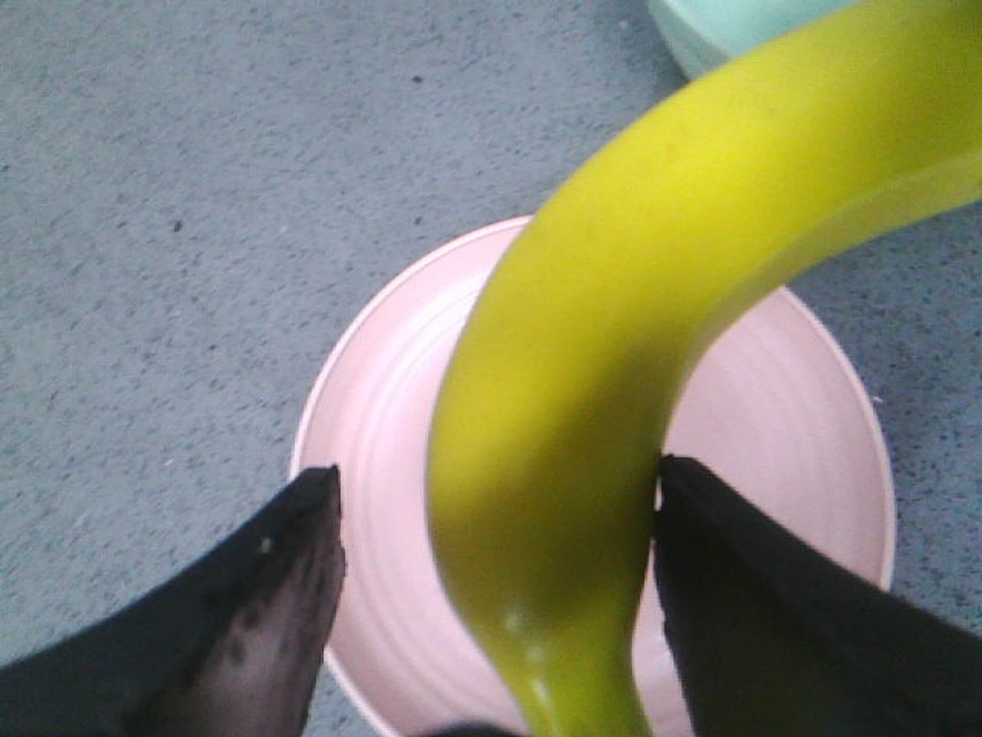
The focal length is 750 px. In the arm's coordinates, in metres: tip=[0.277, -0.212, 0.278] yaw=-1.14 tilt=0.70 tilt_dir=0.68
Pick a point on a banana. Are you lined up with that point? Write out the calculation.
Banana: pixel (837, 134)
Spot straight below the gripper: (489, 552)
Offset right in the picture ≈ 0.051 m
Offset up in the picture ≈ 0.056 m
Picture right, in the arm's axes = (cos(yaw), sin(yaw)) = (cos(-1.14), sin(-1.14)) = (0.418, -0.909)
Picture up, in the arm's axes = (-sin(yaw), cos(yaw)) = (0.909, 0.418)
Move = offset right * picture right + offset up * picture up = 0.051 * (0.418, -0.909) + 0.056 * (0.909, 0.418) = (0.072, -0.023) m
New position = tip + move = (0.277, -0.212) + (0.072, -0.023) = (0.349, -0.235) m
Length of the move = sqrt(0.072^2 + (-0.023)^2) = 0.076 m
Lined up (within 0.02 m)? 0.076 >= 0.02, so no
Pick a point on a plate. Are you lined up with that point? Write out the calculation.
Plate: pixel (775, 410)
Spot straight below the gripper: (489, 552)
Offset right in the picture ≈ 0.073 m
Offset up in the picture ≈ 0.054 m
Picture right, in the arm's axes = (cos(yaw), sin(yaw)) = (cos(-1.14), sin(-1.14)) = (0.418, -0.909)
Picture up, in the arm's axes = (-sin(yaw), cos(yaw)) = (0.909, 0.418)
Move = offset right * picture right + offset up * picture up = 0.073 * (0.418, -0.909) + 0.054 * (0.909, 0.418) = (0.080, -0.044) m
New position = tip + move = (0.277, -0.212) + (0.080, -0.044) = (0.357, -0.256) m
Length of the move = sqrt(0.080^2 + (-0.044)^2) = 0.091 m
Lined up (within 0.02 m)? 0.091 >= 0.02, so no
